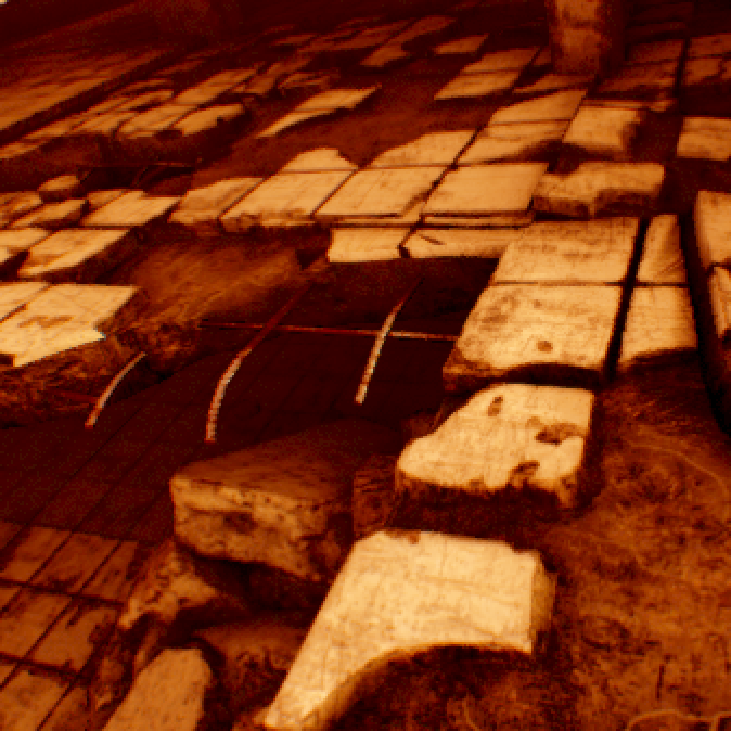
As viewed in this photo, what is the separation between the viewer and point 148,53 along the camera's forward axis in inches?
332

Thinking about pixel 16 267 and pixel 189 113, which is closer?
pixel 16 267

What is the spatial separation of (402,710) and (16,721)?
484cm

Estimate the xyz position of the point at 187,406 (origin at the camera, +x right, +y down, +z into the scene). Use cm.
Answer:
(-181, 41, 789)

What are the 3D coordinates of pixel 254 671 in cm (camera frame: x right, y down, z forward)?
(-55, 163, 399)

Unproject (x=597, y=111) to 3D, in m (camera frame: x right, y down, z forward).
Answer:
(1.24, -1.36, 3.50)

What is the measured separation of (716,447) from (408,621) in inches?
37.0

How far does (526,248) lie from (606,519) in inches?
53.8

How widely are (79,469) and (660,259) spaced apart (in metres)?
6.52

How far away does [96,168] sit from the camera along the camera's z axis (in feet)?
19.1

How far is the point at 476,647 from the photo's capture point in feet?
4.95

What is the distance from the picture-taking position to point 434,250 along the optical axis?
3.02 m

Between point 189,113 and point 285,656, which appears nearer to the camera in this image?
point 285,656

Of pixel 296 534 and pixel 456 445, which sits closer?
pixel 456 445

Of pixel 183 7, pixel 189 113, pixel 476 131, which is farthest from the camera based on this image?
pixel 183 7

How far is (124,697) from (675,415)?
4.03 m

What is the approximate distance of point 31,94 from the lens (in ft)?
25.5

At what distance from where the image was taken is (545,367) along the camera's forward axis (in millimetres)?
2155

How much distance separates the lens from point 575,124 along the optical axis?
3.39 metres

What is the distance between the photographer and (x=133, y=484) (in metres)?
7.09

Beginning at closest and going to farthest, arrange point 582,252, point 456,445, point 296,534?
1. point 456,445
2. point 582,252
3. point 296,534

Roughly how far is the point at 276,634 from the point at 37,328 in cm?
212

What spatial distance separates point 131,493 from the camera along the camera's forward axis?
6998 millimetres
